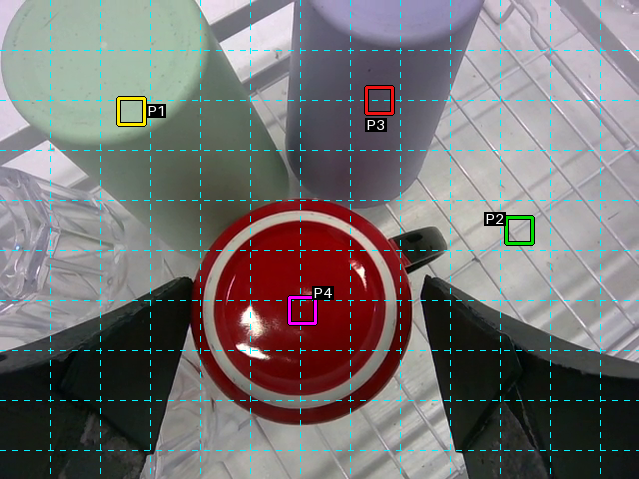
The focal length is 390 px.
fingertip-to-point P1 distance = 87 millimetres
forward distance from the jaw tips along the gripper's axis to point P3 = 50 millimetres
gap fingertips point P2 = 199 millimetres
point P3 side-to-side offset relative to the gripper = right by 28 millimetres
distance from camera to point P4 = 137 millimetres
